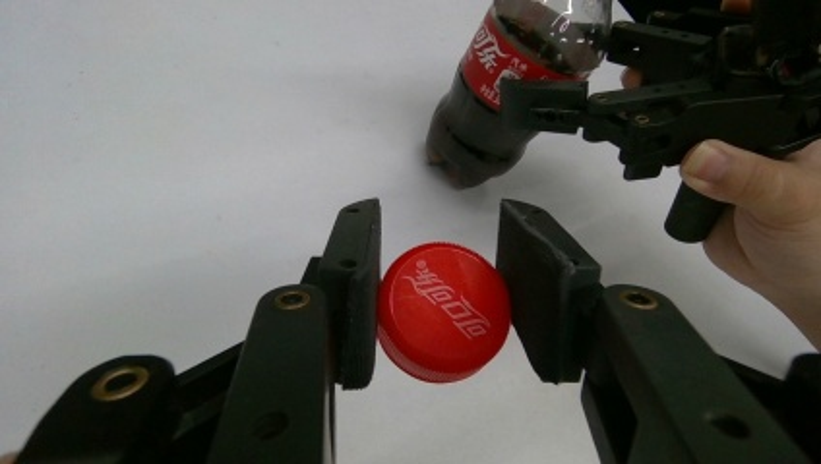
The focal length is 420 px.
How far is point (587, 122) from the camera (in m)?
0.189
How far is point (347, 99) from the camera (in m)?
0.276
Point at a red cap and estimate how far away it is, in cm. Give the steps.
Location: (442, 290)
Opposite edges: (444, 244), (444, 381)
Span in the image = 381 - 244 = 137 px
Real span ≈ 3.0 cm
Depth = focal length * real span / span in the image = 420 * 3.0 / 137 = 9.2 cm
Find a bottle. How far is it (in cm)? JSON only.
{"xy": [539, 37], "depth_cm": 19.5}
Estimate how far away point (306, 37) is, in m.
0.285
